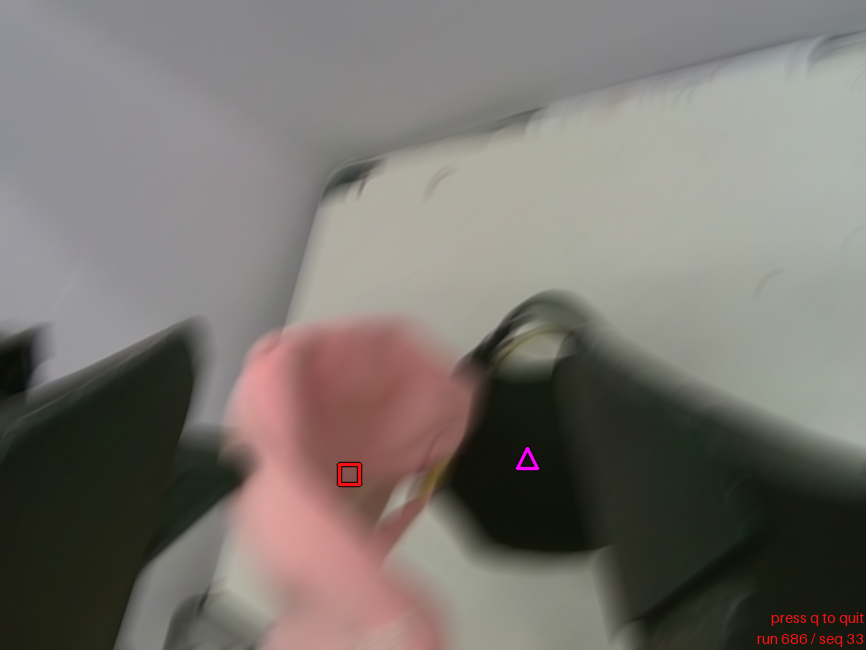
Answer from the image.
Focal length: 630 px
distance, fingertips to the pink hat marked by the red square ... 0.196 meters
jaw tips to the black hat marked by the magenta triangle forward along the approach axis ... 0.080 meters
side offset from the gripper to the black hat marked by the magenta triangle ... Right 0.082 meters
